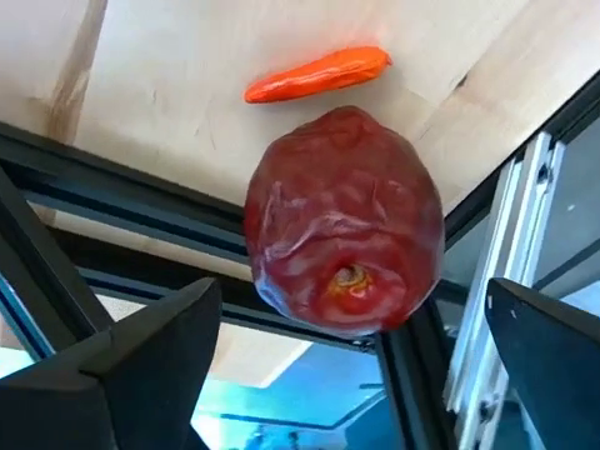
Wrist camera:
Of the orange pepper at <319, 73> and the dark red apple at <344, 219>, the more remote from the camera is the orange pepper.
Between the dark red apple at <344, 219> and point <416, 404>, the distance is 10.8 centimetres.
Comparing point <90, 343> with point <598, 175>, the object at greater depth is point <598, 175>.
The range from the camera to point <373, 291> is 13.0 centimetres.
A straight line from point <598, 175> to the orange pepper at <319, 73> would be 17.6 centimetres long.
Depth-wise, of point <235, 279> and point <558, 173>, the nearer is point <558, 173>.
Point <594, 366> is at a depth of 6.8 centimetres.
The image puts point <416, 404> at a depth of 17.9 centimetres.
